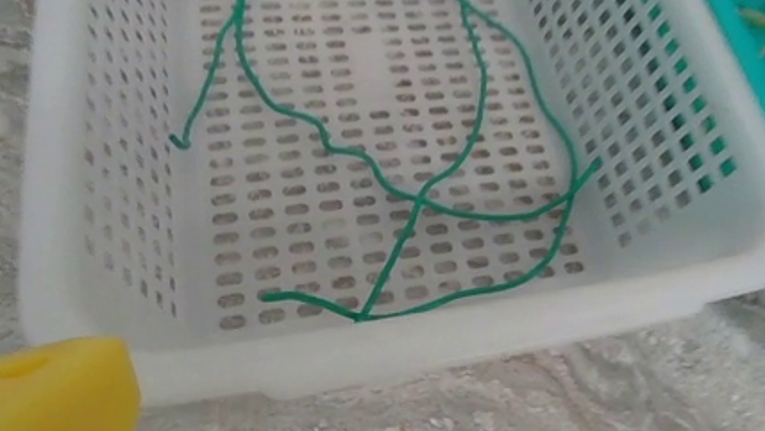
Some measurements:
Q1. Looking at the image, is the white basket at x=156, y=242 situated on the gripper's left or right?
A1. Left

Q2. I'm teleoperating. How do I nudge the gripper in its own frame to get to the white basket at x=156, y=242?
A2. Left by 12.4 cm, down by 9.0 cm, forward by 15.2 cm

